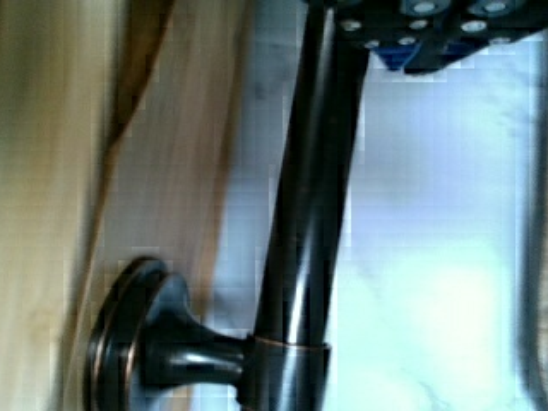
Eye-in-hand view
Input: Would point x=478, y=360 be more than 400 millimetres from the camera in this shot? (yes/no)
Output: no
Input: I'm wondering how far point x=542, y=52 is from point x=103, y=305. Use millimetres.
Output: around 213 millimetres
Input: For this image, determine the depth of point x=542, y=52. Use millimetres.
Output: around 233 millimetres
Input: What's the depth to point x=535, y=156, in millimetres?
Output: around 227 millimetres
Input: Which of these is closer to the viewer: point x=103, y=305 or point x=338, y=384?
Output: point x=103, y=305
